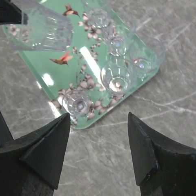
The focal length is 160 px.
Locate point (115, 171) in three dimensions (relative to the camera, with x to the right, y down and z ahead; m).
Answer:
(0.046, 0.190, 0.409)

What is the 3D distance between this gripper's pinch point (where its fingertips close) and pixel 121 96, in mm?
300

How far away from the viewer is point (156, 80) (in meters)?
0.44

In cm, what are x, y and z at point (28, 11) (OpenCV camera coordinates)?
(-10.4, -12.9, 24.1)

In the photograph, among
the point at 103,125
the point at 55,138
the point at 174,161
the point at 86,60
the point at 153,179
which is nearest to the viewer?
the point at 174,161

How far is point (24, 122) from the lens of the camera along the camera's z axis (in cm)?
46.7

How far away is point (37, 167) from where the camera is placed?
79mm

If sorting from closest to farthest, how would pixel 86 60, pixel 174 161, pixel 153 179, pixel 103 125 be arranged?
1. pixel 174 161
2. pixel 153 179
3. pixel 103 125
4. pixel 86 60

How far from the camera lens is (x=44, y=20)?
256mm

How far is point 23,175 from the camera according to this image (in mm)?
67

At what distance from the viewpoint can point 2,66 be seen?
0.51 meters

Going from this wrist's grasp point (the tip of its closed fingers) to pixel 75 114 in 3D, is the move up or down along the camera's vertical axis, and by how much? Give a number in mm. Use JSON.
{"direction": "down", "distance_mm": 27}

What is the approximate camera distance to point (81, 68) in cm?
47.3

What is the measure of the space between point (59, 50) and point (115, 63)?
203 mm

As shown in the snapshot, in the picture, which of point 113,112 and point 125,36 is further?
point 125,36

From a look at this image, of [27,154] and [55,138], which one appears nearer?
[27,154]

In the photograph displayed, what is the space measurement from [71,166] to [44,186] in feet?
1.20

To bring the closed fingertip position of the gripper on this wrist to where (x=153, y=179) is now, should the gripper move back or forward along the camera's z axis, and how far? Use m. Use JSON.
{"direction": "back", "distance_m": 0.080}

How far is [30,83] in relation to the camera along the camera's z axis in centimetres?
48.9

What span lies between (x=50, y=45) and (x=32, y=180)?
247 millimetres

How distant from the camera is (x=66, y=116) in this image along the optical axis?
136 millimetres

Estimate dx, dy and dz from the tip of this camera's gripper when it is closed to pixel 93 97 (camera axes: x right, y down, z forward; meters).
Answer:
(-0.013, -0.019, 0.302)

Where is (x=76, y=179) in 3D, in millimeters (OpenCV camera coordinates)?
(-57, 210, 418)

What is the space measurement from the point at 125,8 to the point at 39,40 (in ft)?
1.15

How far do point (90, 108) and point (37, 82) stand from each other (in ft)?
0.60

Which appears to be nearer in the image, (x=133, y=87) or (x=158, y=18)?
(x=133, y=87)

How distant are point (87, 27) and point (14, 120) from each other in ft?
1.15
